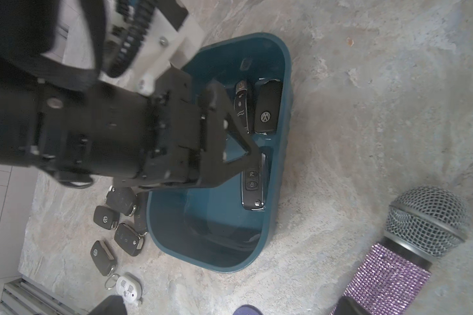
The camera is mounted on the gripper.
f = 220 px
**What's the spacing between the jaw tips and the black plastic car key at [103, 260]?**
0.396 m

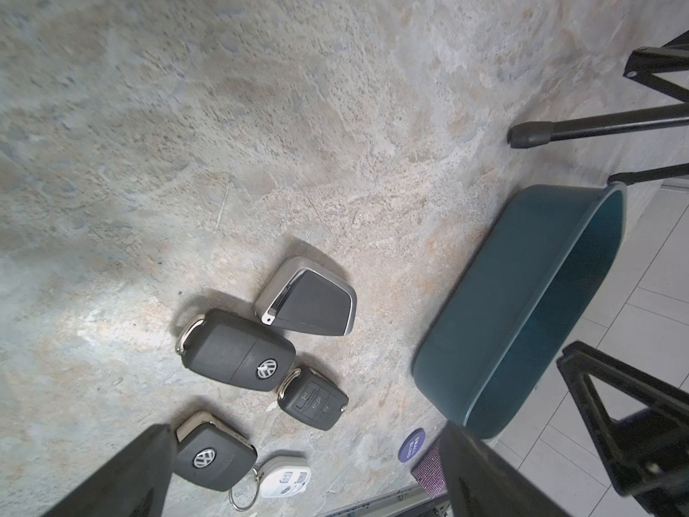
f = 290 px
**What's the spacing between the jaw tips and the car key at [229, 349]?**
0.067 m

